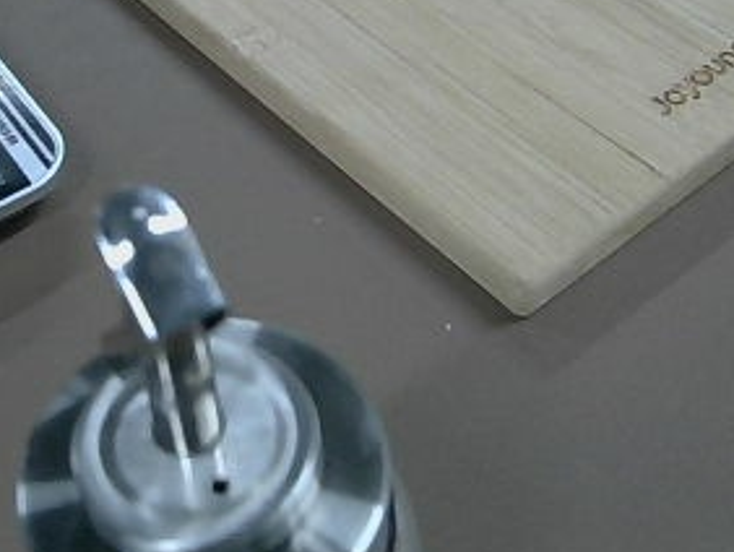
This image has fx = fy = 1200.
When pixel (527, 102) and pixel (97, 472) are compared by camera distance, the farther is pixel (527, 102).
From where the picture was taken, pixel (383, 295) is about 382 millimeters away.
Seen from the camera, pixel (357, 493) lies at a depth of 160 millimeters.
